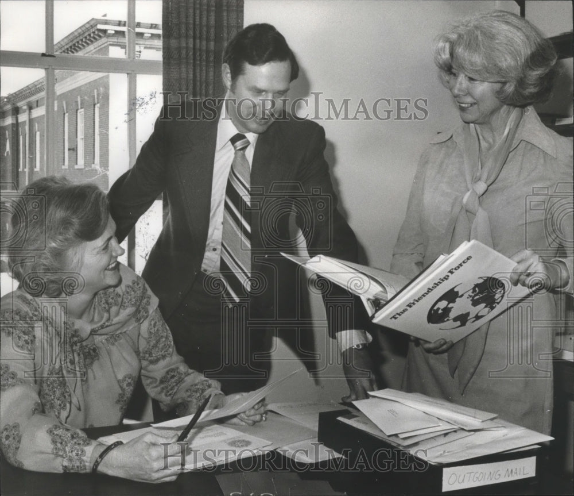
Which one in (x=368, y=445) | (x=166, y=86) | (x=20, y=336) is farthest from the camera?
(x=166, y=86)

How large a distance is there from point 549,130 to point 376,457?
1.15 meters

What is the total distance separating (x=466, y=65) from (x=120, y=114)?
39.4 inches

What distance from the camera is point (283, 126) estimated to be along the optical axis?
5.78 feet

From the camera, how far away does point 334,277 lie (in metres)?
1.45

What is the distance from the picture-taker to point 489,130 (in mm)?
1787

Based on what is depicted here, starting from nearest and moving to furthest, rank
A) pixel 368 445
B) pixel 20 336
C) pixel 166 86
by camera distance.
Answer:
pixel 368 445 → pixel 20 336 → pixel 166 86

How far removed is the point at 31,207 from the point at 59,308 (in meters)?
0.26

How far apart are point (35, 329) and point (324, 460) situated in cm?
74

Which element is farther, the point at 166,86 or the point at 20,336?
the point at 166,86

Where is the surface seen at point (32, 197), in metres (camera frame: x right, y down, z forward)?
(-0.64, -0.13, 1.51)

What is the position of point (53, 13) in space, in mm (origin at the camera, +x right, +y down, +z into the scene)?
(-614, -616, 1582)

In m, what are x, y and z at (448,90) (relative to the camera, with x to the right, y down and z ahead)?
(0.50, -0.49, 1.86)

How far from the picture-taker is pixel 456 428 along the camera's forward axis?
118 centimetres

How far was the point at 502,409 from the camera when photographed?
1770mm

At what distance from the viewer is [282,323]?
180 centimetres

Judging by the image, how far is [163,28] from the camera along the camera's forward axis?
5.35 feet

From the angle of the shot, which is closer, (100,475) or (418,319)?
(100,475)

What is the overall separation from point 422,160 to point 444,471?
3.58 feet

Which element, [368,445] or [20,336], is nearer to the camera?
[368,445]

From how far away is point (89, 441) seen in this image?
1215 mm

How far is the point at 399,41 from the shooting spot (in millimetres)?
1834

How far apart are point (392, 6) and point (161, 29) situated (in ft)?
2.29
